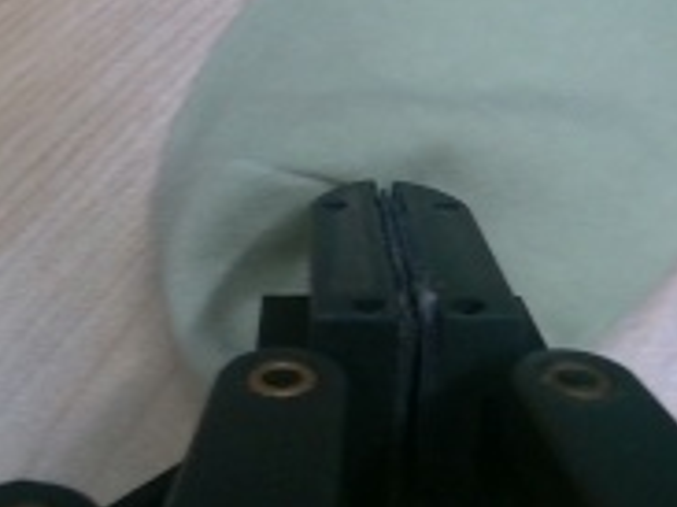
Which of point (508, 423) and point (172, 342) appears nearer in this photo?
point (508, 423)

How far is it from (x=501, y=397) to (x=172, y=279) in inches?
2.08

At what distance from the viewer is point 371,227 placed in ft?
0.299

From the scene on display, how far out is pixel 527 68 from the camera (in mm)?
130

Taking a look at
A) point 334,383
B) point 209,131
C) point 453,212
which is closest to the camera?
point 334,383

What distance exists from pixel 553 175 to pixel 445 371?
0.056m

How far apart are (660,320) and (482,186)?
0.036 meters

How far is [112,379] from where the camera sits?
10.8 cm

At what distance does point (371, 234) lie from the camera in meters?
0.090

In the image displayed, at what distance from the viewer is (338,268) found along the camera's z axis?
3.28 inches

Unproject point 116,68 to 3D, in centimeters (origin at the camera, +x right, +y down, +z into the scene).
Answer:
(-3.5, -2.9, 12.2)

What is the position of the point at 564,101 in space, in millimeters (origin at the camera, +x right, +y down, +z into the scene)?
(36, -24, 129)

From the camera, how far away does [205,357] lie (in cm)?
10.8

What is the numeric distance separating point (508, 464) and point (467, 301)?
0.61 inches

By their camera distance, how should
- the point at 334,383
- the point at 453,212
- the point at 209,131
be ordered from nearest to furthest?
the point at 334,383 < the point at 453,212 < the point at 209,131

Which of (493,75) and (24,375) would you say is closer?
(24,375)

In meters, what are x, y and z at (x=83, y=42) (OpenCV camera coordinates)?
(-0.040, -0.033, 0.123)

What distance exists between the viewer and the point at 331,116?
0.109 metres

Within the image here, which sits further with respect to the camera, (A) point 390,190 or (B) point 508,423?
(A) point 390,190

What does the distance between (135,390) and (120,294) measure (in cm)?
1.4

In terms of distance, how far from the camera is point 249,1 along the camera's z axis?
0.128m

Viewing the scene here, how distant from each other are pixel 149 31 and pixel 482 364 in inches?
3.13

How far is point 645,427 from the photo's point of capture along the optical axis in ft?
0.218
